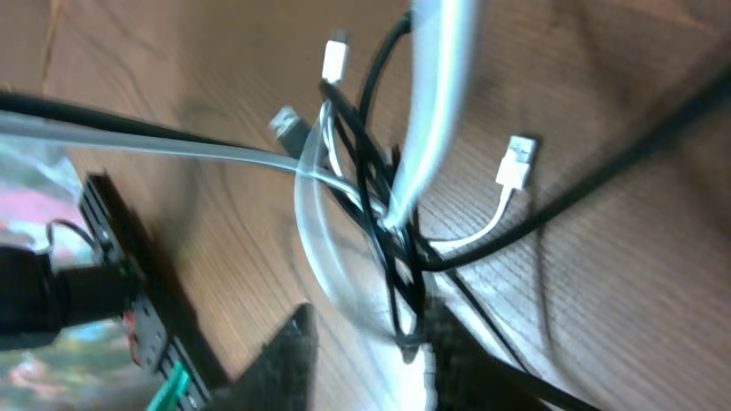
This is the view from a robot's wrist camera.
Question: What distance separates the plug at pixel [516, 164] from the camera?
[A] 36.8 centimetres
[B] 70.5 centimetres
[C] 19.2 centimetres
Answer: C

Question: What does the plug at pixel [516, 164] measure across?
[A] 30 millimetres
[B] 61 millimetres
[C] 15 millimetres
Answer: C

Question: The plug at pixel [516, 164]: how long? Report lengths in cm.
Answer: 2.7 centimetres

